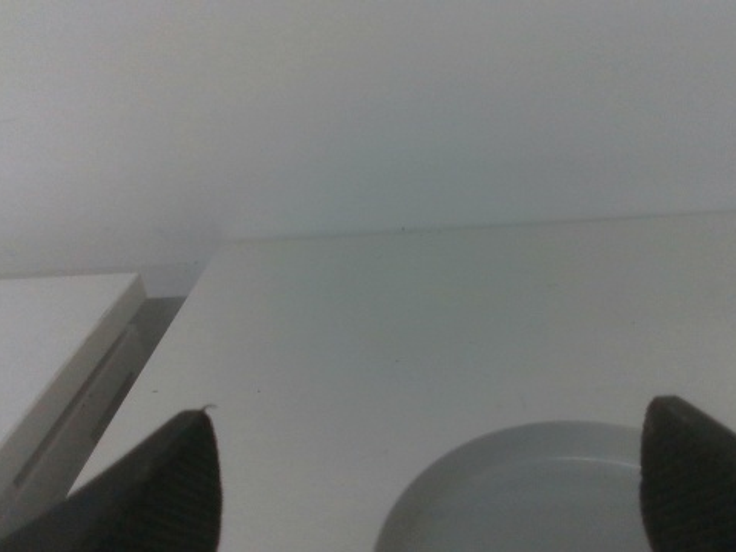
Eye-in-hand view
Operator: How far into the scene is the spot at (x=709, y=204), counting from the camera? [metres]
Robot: 0.605
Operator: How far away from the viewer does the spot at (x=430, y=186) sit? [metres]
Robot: 0.614
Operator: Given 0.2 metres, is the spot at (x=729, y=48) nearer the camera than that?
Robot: no
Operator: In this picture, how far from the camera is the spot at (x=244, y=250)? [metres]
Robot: 0.642
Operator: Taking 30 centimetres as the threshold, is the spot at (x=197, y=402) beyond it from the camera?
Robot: yes
